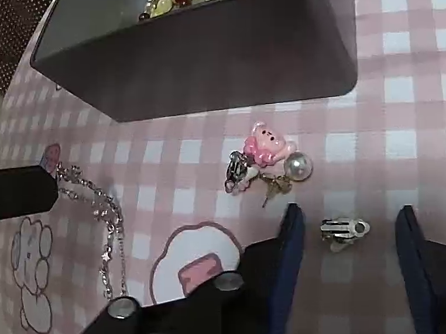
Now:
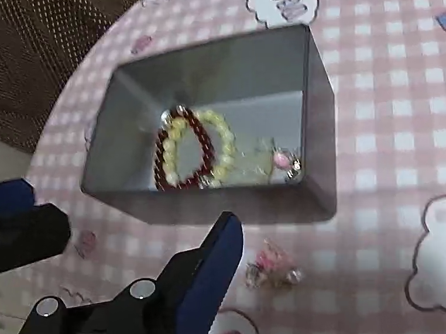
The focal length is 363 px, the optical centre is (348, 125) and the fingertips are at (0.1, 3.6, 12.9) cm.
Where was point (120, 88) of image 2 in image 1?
out of view
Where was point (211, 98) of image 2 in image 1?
out of view
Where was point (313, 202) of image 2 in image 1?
[324, 55]
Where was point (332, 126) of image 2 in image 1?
out of view
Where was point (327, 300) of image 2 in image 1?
[343, 204]
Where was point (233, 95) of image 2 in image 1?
out of view
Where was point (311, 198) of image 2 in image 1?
[321, 45]
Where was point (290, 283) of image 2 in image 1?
[291, 180]
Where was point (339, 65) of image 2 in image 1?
out of view
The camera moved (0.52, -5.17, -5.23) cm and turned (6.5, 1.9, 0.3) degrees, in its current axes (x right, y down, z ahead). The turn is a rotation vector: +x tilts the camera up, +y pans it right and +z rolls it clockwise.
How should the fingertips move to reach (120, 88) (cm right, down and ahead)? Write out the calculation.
Match in image 1: out of view, so can't triangulate
Depth ~ 21.3 cm
Right of the camera ~ -15.7 cm
Down from the camera ~ -2.5 cm
Offset = (right, down, depth) - fingertips = (-15.7, -2.5, 21.3) - (0.1, 3.6, 12.9) = (-15.8, -6.1, 8.4) cm
Between the fingers? no
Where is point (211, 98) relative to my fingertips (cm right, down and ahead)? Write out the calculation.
Match in image 1: out of view, so can't triangulate
Depth ~ 25.3 cm
Right of the camera ~ -10.1 cm
Down from the camera ~ -2.0 cm
Offset = (right, down, depth) - fingertips = (-10.1, -2.0, 25.3) - (0.1, 3.6, 12.9) = (-10.2, -5.6, 12.4) cm
Between the fingers? no
